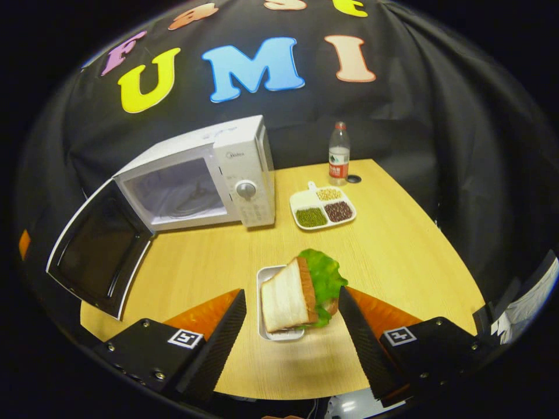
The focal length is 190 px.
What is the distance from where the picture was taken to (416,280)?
0.264m

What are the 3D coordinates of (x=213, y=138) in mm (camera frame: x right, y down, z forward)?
(-145, -176, 361)

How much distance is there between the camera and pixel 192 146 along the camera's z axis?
13.49 inches

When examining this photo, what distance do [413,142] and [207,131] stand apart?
2.591ft

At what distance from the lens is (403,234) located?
358 mm

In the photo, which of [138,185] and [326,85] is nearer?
[138,185]

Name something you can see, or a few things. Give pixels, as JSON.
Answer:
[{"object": "sandwich", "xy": [297, 291]}, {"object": "microwave", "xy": [208, 174]}]

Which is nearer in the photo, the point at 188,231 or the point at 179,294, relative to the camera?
the point at 179,294

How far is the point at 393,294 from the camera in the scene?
257mm

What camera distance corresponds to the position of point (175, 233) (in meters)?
0.516

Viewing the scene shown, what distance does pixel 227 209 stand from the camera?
0.458m

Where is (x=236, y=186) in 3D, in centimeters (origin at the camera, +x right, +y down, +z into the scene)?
(-8.8, -5.4, 37.4)

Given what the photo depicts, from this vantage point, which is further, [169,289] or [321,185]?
[321,185]

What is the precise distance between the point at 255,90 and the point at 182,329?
0.698m

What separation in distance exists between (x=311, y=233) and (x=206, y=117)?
22.55 inches

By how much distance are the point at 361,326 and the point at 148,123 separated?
2.800 feet

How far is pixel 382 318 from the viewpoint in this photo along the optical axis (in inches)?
3.16

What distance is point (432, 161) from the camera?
61.1cm
